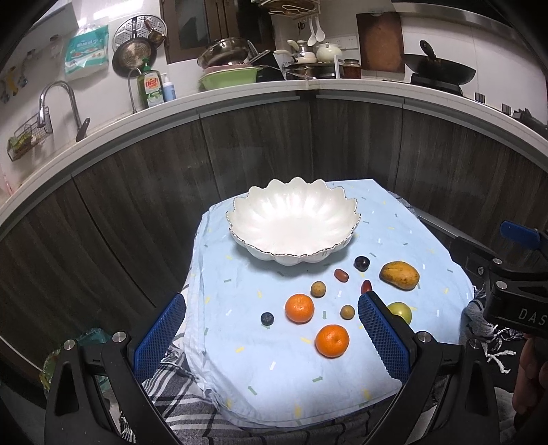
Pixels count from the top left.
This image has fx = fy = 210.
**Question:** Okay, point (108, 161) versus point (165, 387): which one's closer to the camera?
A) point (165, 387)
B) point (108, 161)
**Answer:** A

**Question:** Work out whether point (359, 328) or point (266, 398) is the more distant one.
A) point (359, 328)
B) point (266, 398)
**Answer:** A

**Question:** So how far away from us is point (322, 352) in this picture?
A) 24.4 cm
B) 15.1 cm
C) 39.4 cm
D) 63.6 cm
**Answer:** A

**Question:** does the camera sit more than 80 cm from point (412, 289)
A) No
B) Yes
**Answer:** A

